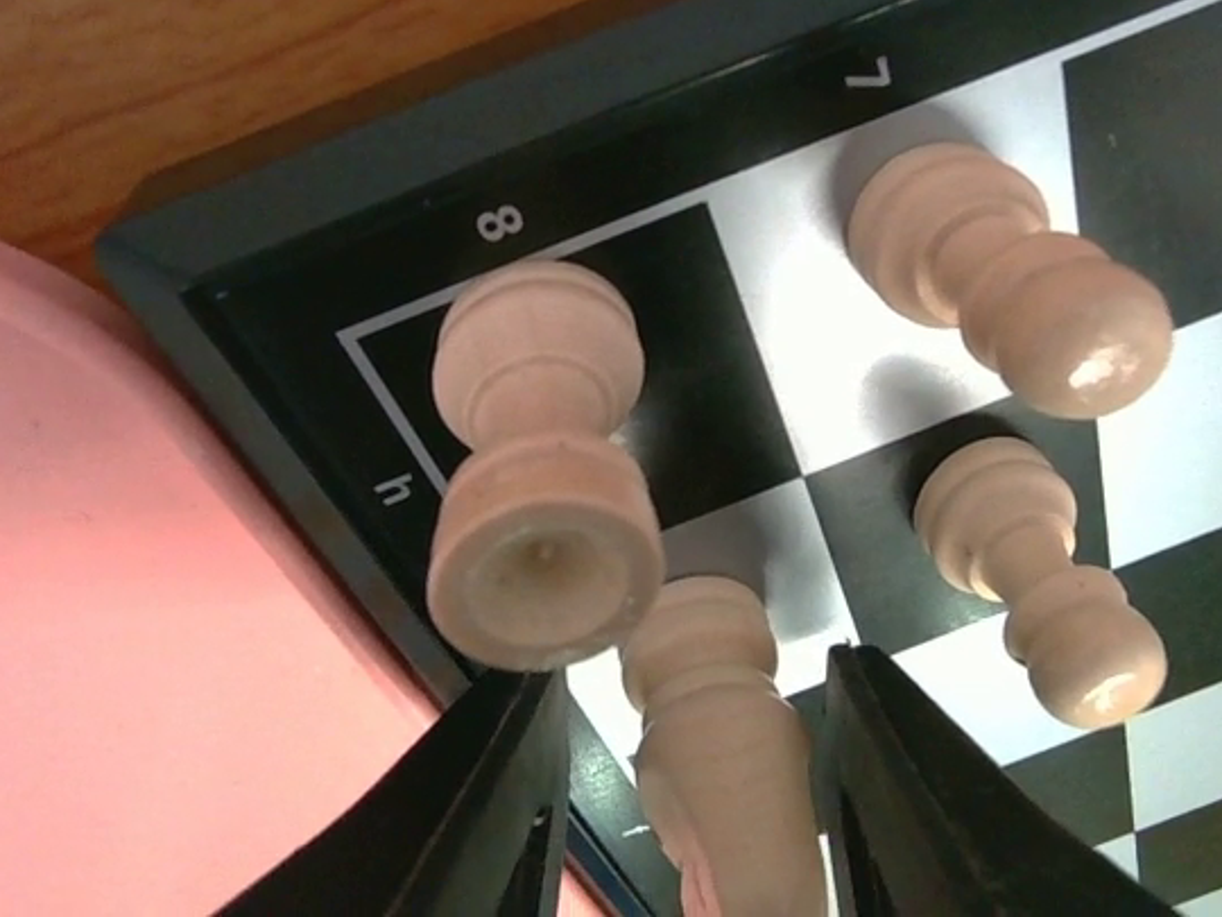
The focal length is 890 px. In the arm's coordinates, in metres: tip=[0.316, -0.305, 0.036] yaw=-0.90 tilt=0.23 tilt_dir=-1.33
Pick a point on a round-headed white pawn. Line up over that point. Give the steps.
Round-headed white pawn: at (725, 791)
Where the gripper would land: (699, 697)
Offset right in the image ≈ -0.001 m
Offset up in the image ≈ 0.006 m (as if seen from straight overhead; perspective puts the point's pixel below the landing spot)
Image right, in the arm's axes = (cos(yaw), sin(yaw)) = (cos(-0.90), sin(-0.90)) = (0.622, -0.783)
Image up, in the arm's axes = (-sin(yaw), cos(yaw)) = (0.783, 0.622)
Move = offset right · image right + offset up · image up = -0.001 · (0.622, -0.783) + 0.006 · (0.783, 0.622) = (0.004, 0.005) m
Target = tip + move = (0.316, -0.305) + (0.004, 0.005) = (0.320, -0.300) m
Distance to move = √(0.004² + 0.005²) = 0.006 m
Lined up to begin with (within 0.02 m)? 0.006 < 0.02, so yes
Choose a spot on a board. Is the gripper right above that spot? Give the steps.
Board: at (1202, 73)
Where the gripper would land: (699, 697)
Offset right in the image ≈ 0.045 m
Offset up in the image ≈ 0.061 m
Image right, in the arm's axes = (cos(yaw), sin(yaw)) = (cos(-0.90), sin(-0.90)) = (0.622, -0.783)
Image up, in the arm's axes = (-sin(yaw), cos(yaw)) = (0.783, 0.622)
Move = offset right · image right + offset up · image up = 0.045 · (0.622, -0.783) + 0.061 · (0.783, 0.622) = (0.076, 0.003) m
Target = tip + move = (0.316, -0.305) + (0.076, 0.003) = (0.392, -0.302) m
Distance to move = √(0.076² + 0.003²) = 0.076 m
Lined up (within 0.02 m)? 0.076 ≥ 0.02, so no
